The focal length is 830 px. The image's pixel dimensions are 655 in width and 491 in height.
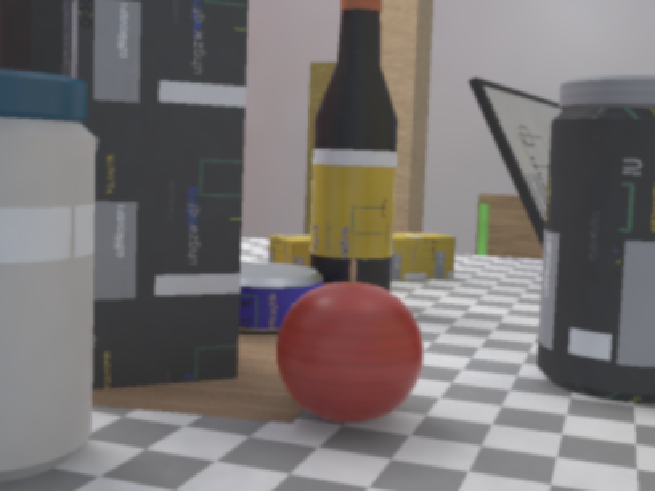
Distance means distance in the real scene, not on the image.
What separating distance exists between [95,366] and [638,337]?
0.25 metres

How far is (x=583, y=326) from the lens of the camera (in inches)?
15.47

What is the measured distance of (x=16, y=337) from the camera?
0.873 ft

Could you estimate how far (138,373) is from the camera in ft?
1.27

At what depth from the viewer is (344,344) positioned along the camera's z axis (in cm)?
32.0

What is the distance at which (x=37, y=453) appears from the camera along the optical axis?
0.28 metres

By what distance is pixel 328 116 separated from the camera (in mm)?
574

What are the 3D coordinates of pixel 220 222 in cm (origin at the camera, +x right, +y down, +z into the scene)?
(-5.1, -1.1, 39.4)

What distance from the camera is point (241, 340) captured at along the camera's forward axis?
0.49 metres

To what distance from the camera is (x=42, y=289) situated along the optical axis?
10.63 inches

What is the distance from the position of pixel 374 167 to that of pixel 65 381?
0.33 metres

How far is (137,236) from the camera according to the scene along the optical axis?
38.0 centimetres

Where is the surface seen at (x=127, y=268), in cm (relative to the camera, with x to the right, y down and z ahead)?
(-9.1, 1.1, 38.0)

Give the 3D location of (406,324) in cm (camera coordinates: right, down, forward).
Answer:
(3.2, 3.2, 33.4)
